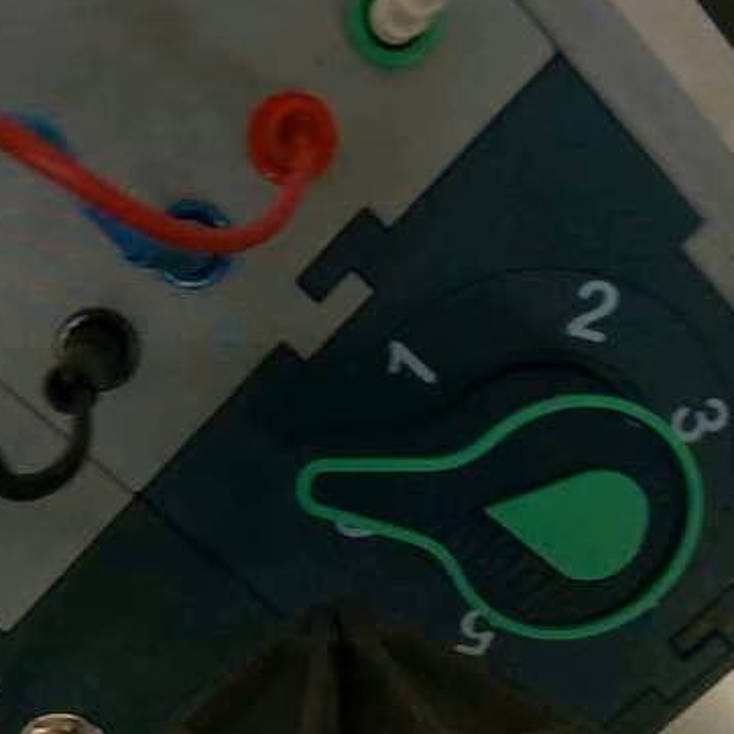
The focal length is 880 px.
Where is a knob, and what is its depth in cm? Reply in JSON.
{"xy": [556, 523], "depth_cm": 13.8}
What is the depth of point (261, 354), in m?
0.15
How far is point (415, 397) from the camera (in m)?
0.15
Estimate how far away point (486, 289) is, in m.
0.15
